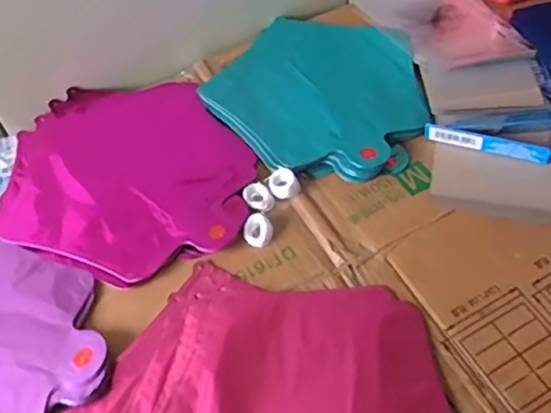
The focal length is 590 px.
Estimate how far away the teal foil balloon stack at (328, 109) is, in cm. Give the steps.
Endpoints: (254, 40), (384, 169)
True span ≈ 19.8 cm
Span in the image = sqrt((384 - 254)^2 + (169 - 40)^2) = 183 px
Depth = focal length * true span / span in the image = 590 * 19.8 / 183 = 63.8 cm
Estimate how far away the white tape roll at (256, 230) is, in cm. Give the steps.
Endpoints: (259, 212), (259, 248)
True span ≈ 3.2 cm
Span in the image = 248 - 212 = 36 px
Depth = focal length * true span / span in the image = 590 * 3.2 / 36 = 52.4 cm
